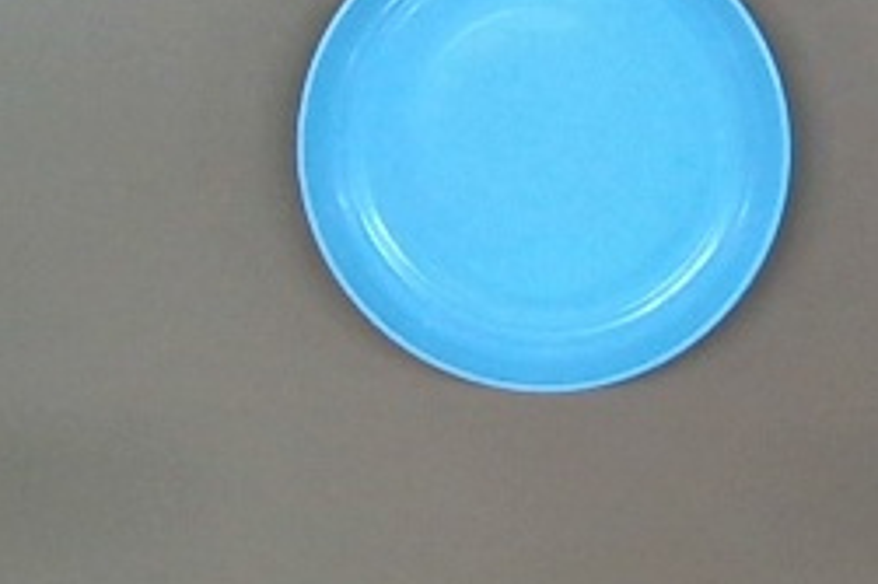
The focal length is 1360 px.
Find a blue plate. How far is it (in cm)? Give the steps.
Location: (547, 120)
Endpoints: (299, 148), (788, 148)
Size in pixels = 788 − 299 = 489 px
True size ≈ 20.1 cm
Distance = focal length × true size / size in pixels = 1360 × 20.1 / 489 = 55.9 cm
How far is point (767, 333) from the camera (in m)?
0.586
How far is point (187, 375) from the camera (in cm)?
58.9
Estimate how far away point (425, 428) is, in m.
0.593
